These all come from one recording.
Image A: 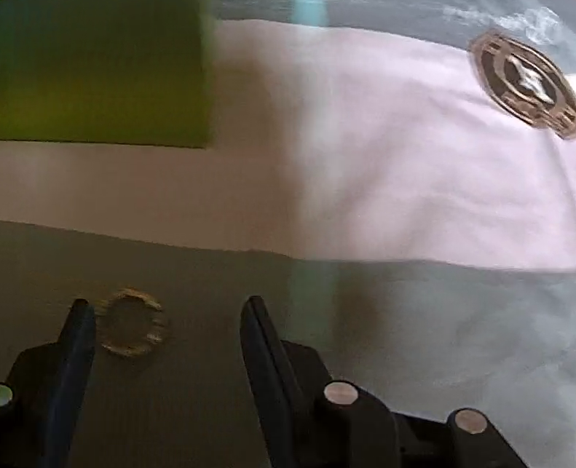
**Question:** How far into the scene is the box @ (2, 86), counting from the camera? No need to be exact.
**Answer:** 0.13 m

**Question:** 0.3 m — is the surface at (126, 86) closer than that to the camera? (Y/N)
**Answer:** Y

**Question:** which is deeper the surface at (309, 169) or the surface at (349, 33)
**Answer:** the surface at (349, 33)

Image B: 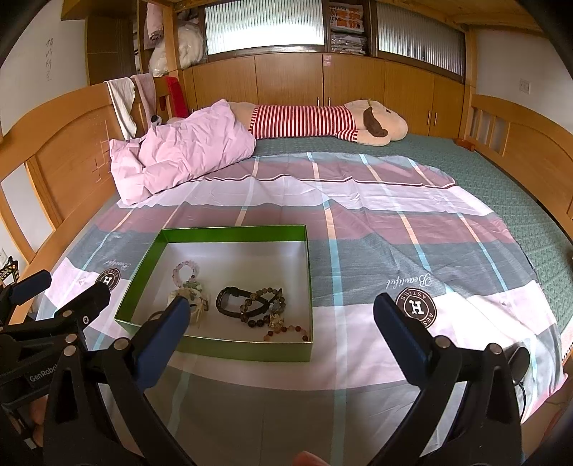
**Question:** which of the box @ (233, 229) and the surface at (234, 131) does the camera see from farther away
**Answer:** the surface at (234, 131)

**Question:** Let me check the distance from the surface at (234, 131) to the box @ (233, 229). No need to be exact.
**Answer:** 0.53 m

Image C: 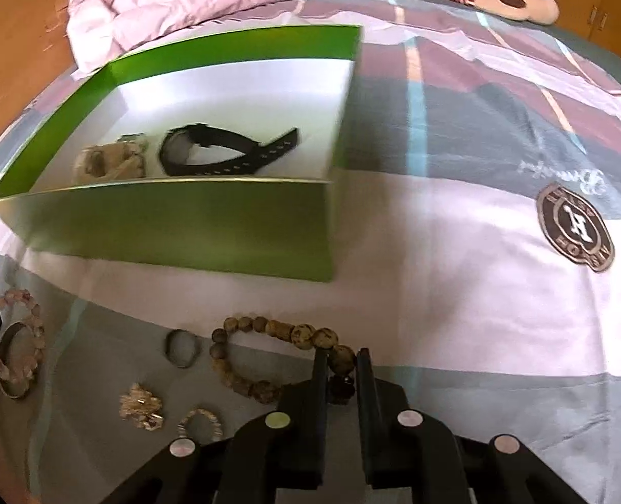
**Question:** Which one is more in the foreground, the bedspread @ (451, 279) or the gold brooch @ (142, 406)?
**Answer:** the gold brooch

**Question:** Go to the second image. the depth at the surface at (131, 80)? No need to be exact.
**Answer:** 0.59 m

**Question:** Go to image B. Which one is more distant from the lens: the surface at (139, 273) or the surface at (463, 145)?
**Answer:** the surface at (463, 145)

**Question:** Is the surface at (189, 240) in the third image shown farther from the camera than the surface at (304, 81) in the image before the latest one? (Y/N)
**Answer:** N

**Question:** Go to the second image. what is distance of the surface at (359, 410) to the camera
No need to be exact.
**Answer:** 0.19 m

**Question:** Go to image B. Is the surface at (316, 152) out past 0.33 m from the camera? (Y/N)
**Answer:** Y

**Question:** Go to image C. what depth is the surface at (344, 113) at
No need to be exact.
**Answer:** 0.13 m

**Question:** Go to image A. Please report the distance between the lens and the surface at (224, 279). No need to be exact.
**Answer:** 0.14 m

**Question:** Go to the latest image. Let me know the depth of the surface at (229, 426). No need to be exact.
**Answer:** 0.13 m

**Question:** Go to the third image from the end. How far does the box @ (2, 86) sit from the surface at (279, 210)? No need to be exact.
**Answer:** 0.11 m

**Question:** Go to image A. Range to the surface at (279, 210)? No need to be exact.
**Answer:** 0.16 m

